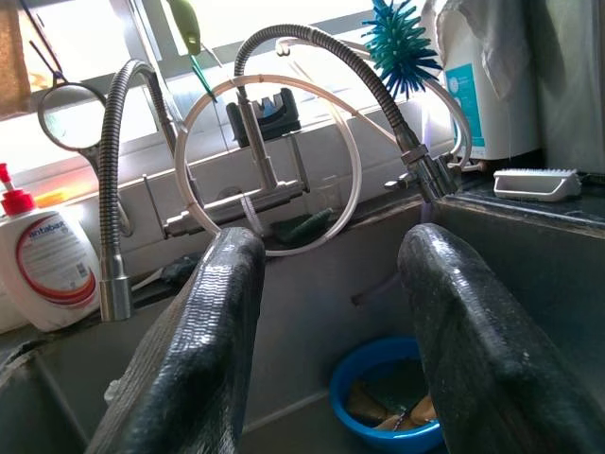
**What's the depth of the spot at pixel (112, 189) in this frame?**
About 29.7 centimetres.

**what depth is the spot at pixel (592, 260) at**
About 30.0 centimetres.

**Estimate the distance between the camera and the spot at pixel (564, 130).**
About 37.7 centimetres.

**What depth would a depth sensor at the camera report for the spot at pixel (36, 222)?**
About 40.7 centimetres.

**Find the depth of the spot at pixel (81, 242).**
About 43.9 centimetres.

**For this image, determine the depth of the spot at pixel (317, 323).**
About 49.4 centimetres.

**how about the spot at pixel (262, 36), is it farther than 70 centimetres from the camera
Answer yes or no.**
No.

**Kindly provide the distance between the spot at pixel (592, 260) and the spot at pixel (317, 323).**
About 30.8 centimetres.

